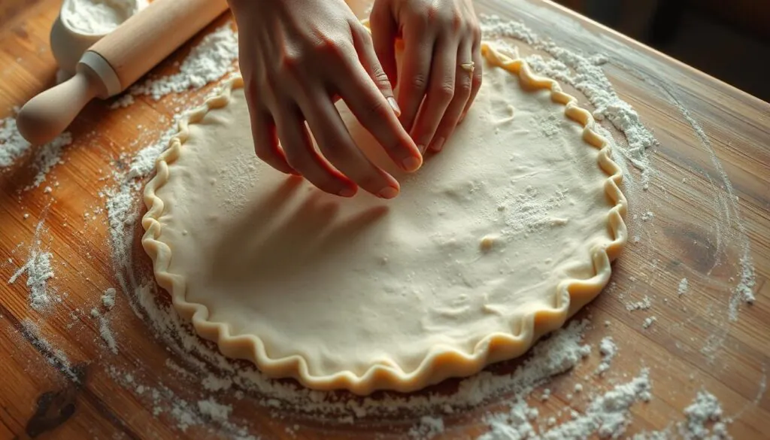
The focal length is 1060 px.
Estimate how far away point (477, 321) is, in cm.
65.7
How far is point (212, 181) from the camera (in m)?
0.74
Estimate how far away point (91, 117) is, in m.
0.82
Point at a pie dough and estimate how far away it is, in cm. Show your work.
Location: (396, 252)
Endpoints: (154, 268), (623, 213)
Span in pixels = sqrt((623 - 154)^2 + (268 - 213)^2) = 472 px
Physical span: about 31.0 cm
Distance from the camera = focal length * physical span / span in pixels = 1060 * 31.0 / 472 = 69.6 cm
